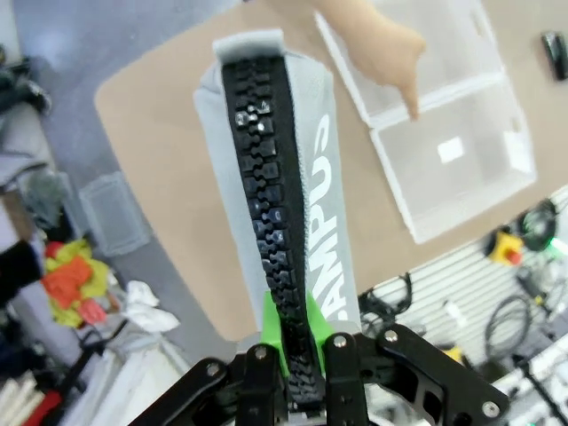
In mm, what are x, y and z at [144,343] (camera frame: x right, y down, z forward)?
(-841, 743, 1693)

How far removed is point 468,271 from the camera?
761 millimetres

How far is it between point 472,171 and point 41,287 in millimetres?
2272

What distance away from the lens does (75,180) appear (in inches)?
55.87

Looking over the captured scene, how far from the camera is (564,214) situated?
2.240 feet

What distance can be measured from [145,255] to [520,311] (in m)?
1.64

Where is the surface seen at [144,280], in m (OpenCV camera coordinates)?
(-0.754, 0.335, 1.584)

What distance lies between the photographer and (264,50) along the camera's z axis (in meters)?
0.12

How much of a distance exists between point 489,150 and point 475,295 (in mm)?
446

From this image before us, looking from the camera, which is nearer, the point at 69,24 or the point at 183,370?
the point at 69,24

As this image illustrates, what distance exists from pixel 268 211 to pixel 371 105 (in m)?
0.48

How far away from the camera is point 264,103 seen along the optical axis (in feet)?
0.34

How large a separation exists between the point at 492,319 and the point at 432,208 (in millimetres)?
527

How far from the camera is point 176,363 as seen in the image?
1.71 metres

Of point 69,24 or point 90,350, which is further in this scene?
point 90,350

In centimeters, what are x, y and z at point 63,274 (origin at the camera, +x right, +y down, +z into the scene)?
(-109.5, 27.9, 130.9)

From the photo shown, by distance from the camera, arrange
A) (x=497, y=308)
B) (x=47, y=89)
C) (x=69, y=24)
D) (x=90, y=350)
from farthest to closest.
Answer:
1. (x=90, y=350)
2. (x=47, y=89)
3. (x=69, y=24)
4. (x=497, y=308)

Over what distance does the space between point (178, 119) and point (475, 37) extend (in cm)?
56.2

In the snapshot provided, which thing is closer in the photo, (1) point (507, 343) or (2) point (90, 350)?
(1) point (507, 343)

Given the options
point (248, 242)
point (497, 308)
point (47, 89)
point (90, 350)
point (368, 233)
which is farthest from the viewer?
point (90, 350)

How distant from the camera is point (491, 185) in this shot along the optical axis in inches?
21.44

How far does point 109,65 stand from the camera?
1271mm

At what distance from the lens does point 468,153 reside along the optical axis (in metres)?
0.54
